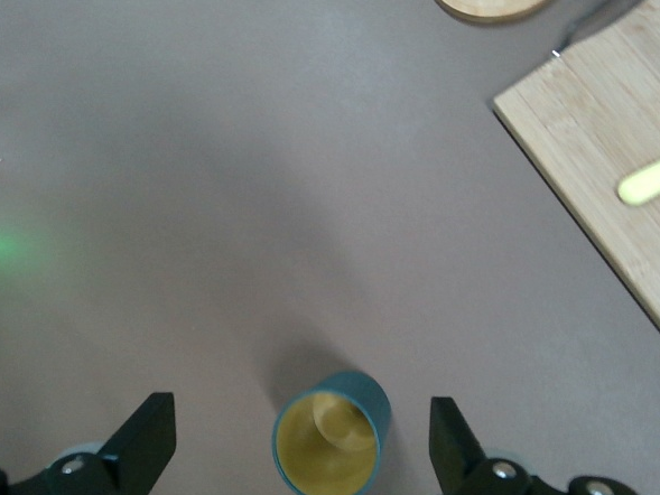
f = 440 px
(1) How far from the cup @ (330, 450) is the surface at (513, 282)?
Solution: about 21.6 cm
(2) If I'm looking through this camera, how far away is the cup @ (330, 450)?
Solution: about 36.8 cm
(3) Farther one, the surface at (278, 232) or the surface at (513, 282)?
Solution: the surface at (278, 232)
(4) What's the distance to the surface at (247, 134) from the camera position?
Solution: about 45.7 cm
(5) Depth comparison between the surface at (250, 16) and the surface at (596, 96): which is farther?
Solution: the surface at (250, 16)
